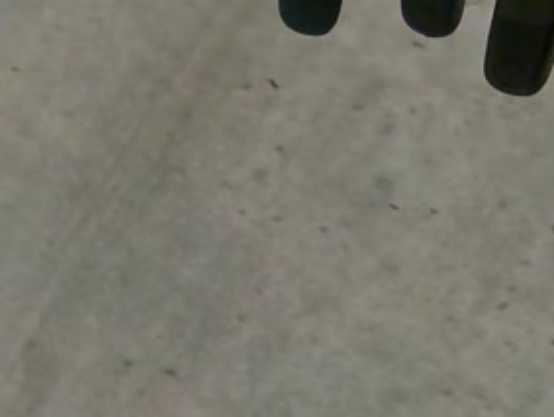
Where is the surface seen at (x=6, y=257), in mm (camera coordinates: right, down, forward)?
(-245, 45, 699)

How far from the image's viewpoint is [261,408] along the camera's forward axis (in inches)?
25.38

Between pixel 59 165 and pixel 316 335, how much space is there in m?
0.276

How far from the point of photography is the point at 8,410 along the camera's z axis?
0.681 m

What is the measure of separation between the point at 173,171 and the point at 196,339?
0.486ft

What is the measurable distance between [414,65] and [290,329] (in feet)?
0.801

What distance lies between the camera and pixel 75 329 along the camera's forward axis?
0.680 m

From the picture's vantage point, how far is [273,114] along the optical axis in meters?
0.676

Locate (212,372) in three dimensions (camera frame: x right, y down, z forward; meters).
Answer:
(-0.056, 0.142, 0.655)

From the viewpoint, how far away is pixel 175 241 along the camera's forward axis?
2.216ft

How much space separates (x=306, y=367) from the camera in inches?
25.31

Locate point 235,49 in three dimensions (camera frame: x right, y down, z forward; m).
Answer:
(-0.036, -0.135, 0.688)

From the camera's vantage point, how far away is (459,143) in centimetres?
64.7

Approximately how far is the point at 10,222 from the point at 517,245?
0.444 metres

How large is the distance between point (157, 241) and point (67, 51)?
0.629 ft

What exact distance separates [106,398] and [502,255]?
0.360 m

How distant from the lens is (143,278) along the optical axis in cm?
67.6

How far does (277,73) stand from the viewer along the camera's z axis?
0.680 metres
